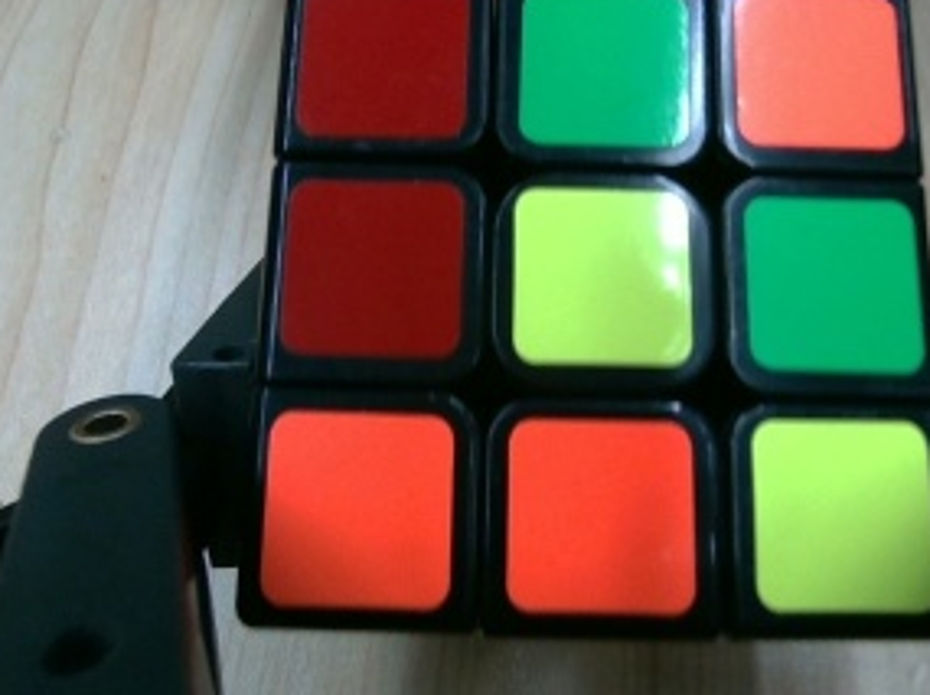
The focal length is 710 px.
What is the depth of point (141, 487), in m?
0.058
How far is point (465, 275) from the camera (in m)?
0.055
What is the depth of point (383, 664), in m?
0.102
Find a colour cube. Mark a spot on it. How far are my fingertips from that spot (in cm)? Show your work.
Where the fingertips would meet: pixel (537, 273), depth ≈ 10.8 cm
Colour cube: pixel (595, 438), depth ≈ 5.2 cm
Ahead = object depth - fingertip depth = 5.2 - 10.8 = -5.6 cm
Right of the fingertips ≈ 0.2 cm
Down from the fingertips ≈ 1.4 cm
Total distance = √(ahead² + right² + down²) = √((-5.6)² + 0.2² + 1.4²) = 5.8 cm
